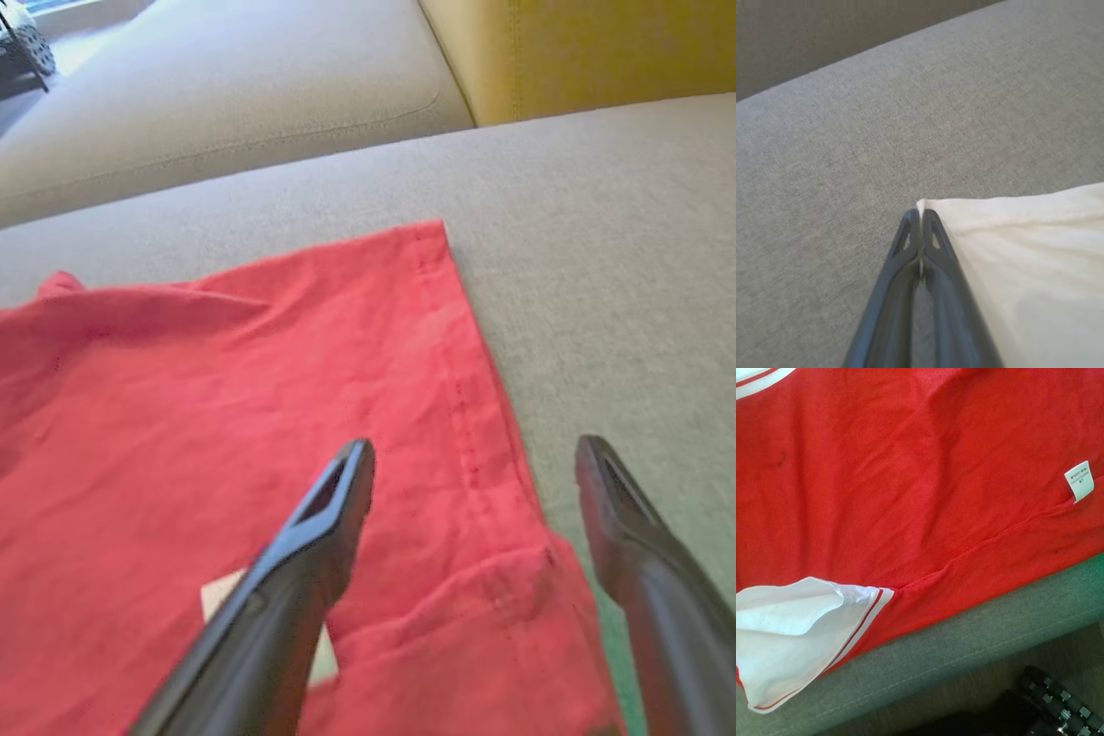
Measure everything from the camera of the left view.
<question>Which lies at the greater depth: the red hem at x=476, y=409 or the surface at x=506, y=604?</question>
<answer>red hem at x=476, y=409</answer>
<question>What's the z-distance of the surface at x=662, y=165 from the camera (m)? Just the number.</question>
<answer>0.248</answer>
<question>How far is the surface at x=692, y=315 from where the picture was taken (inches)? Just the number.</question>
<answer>6.7</answer>
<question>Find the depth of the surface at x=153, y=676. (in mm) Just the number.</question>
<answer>126</answer>
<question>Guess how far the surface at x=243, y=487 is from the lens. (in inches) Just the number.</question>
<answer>6.1</answer>
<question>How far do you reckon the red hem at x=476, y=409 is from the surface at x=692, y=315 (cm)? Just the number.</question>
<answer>9.3</answer>
